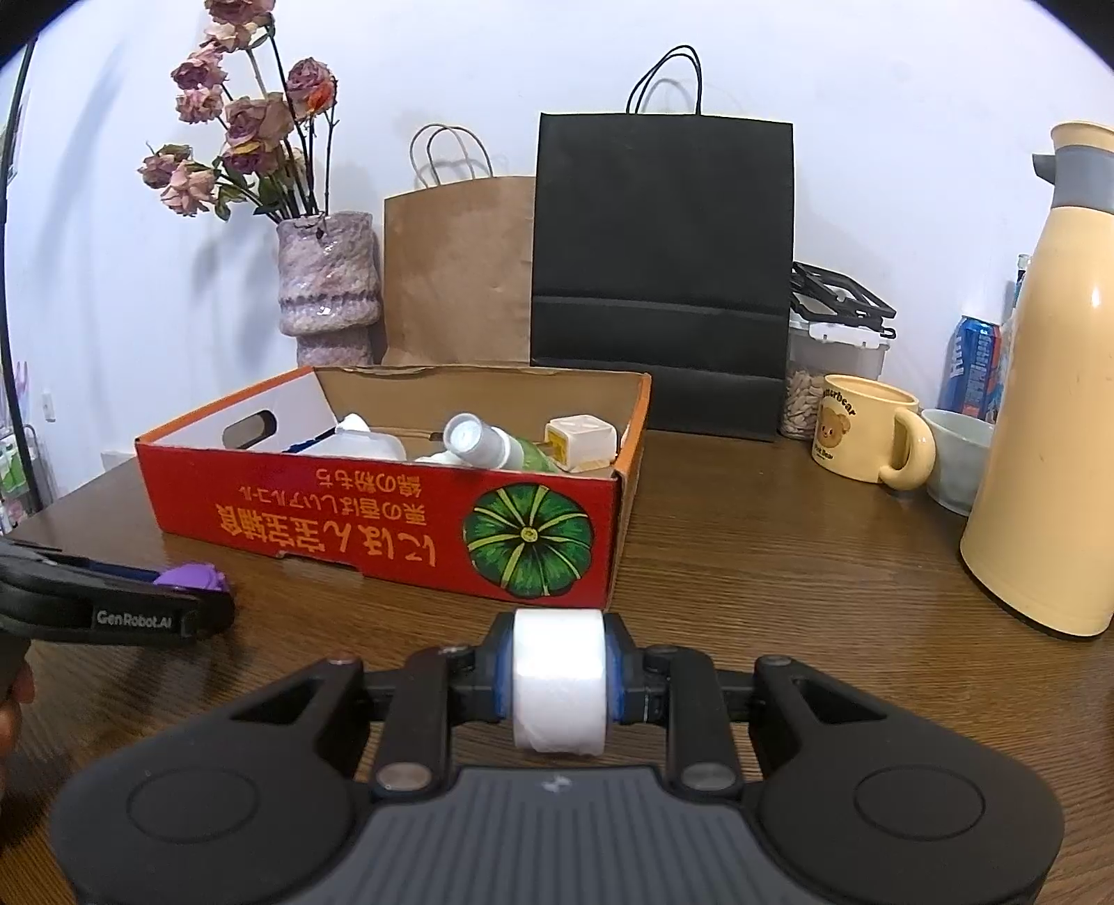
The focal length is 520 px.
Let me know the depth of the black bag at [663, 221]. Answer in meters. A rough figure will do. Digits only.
0.43

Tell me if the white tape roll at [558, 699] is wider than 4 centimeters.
nope

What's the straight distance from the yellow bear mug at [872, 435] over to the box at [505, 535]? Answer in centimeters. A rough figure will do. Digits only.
34

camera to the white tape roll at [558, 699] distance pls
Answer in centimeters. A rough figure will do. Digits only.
10

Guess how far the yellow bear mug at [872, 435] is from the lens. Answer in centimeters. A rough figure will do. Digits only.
38

